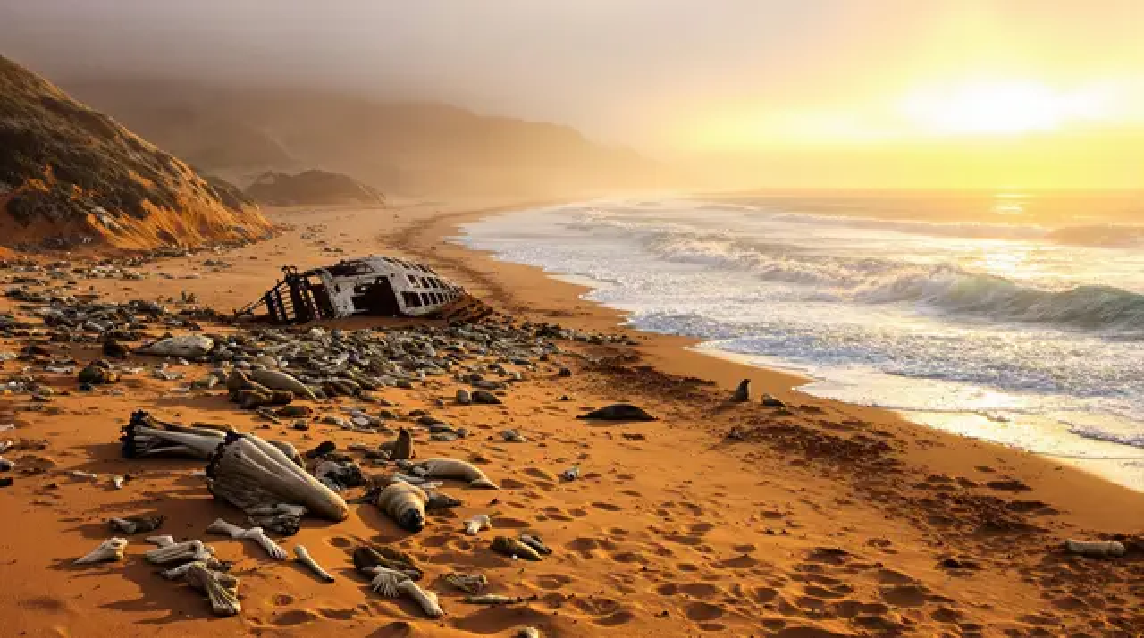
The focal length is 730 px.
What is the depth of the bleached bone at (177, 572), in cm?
523.8
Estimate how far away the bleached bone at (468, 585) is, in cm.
598.8
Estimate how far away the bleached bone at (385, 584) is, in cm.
570.3
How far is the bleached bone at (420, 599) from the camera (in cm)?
559.4
